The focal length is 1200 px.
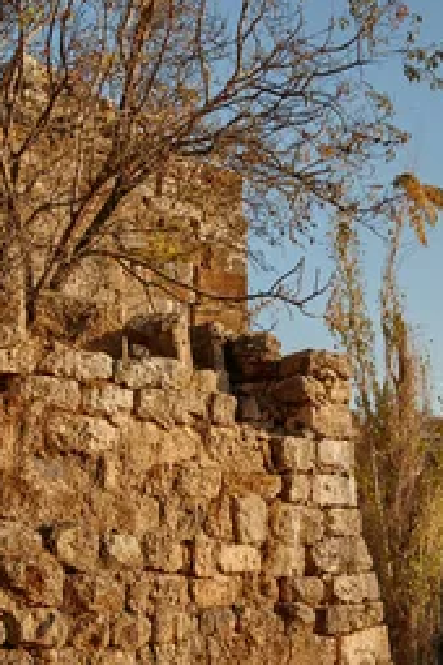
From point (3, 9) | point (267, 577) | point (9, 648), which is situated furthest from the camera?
point (3, 9)

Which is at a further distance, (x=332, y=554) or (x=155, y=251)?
(x=155, y=251)

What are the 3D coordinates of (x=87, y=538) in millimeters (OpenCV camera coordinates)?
(-475, 728, 4261)

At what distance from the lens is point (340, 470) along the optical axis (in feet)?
17.1

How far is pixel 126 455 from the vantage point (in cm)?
449

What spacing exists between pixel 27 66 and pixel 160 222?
1.14 m

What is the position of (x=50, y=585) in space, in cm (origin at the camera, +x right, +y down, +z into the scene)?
(-58, 86, 411)

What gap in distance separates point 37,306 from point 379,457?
8807 millimetres

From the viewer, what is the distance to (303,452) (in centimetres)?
505

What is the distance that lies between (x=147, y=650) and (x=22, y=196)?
8.08ft

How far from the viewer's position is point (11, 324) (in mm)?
4266

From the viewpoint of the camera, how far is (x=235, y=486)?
4.81m

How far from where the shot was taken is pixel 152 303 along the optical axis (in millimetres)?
6698

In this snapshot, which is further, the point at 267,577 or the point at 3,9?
the point at 3,9

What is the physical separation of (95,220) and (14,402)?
1.76m

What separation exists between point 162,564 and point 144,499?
25 cm

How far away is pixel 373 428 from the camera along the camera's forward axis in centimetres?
1321

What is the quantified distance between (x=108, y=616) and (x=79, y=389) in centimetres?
82

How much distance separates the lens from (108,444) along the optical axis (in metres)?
4.44

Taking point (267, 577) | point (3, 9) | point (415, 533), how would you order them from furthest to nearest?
1. point (415, 533)
2. point (3, 9)
3. point (267, 577)

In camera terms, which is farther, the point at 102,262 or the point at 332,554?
the point at 102,262

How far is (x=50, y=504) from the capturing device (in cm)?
425

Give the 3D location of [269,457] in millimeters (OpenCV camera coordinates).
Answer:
(199, 517, 4974)
